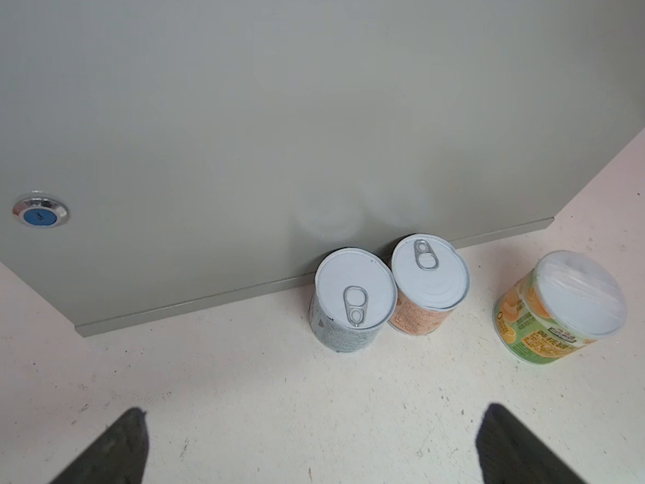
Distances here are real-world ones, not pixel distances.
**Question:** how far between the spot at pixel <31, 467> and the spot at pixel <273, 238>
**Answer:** 25.5 centimetres.

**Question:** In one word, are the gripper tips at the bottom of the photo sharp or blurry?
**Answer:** Blurry

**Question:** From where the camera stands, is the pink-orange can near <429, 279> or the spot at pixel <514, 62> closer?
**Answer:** The spot at pixel <514, 62>.

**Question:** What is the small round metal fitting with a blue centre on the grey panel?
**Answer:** It is a lock with a keyhole.

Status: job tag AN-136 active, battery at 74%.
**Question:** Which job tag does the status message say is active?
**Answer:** The active job tag is AN-136.

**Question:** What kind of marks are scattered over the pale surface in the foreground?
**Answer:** Small dark specks and scuffs

